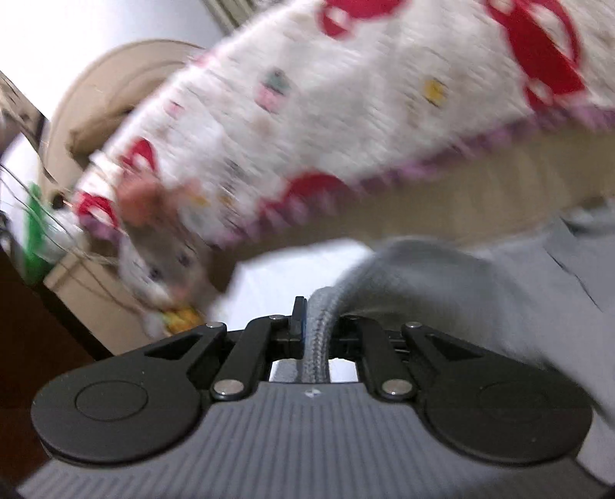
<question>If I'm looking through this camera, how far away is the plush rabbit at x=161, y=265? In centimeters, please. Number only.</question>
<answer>51.5</answer>
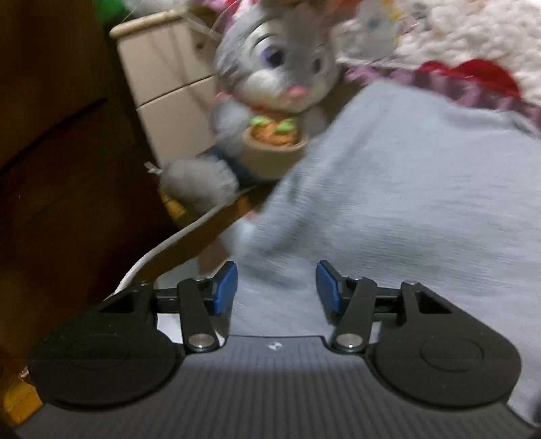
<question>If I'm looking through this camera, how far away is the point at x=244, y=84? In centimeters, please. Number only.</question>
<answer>35.1</answer>
